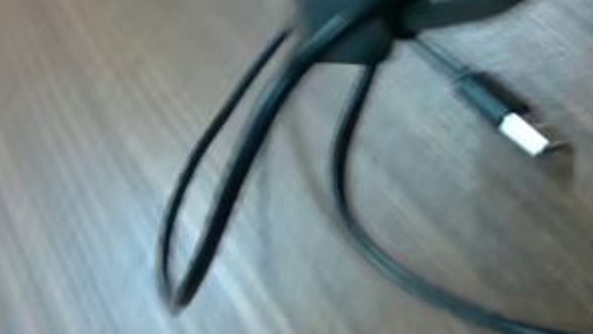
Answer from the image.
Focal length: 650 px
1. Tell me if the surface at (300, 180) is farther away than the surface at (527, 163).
Yep
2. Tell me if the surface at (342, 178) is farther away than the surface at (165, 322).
Nope
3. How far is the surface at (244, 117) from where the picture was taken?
Roughly 22.2 cm
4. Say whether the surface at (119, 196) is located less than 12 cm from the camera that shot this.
Nope
